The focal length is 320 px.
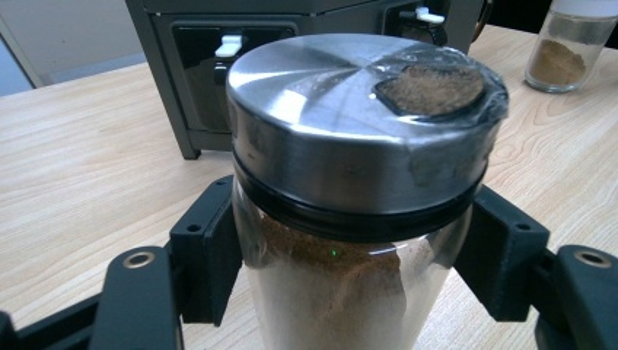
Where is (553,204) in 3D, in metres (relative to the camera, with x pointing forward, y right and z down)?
(0.219, 0.170, 0.020)

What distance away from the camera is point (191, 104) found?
0.766ft

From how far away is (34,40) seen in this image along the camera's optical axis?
1202 millimetres

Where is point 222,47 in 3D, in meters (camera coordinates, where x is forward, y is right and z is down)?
(0.190, -0.052, -0.077)

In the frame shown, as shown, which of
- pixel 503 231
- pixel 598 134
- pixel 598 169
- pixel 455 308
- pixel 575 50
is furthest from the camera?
pixel 575 50

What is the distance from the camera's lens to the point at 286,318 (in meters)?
0.078

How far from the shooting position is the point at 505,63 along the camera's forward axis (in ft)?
1.392

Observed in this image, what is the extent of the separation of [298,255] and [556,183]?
0.832 feet

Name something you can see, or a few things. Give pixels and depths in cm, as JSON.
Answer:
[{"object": "jar", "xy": [357, 212], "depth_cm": 5.5}]

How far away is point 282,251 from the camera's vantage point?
0.066 meters

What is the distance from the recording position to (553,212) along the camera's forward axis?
21.4cm

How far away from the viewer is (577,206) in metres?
0.216

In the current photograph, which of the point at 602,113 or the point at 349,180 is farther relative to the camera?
the point at 602,113

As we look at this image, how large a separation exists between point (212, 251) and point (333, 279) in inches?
1.09

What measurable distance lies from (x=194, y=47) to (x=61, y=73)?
1480mm

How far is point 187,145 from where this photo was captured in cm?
26.2

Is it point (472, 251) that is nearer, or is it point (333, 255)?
point (333, 255)

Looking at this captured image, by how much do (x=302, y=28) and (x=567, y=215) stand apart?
21.3 cm
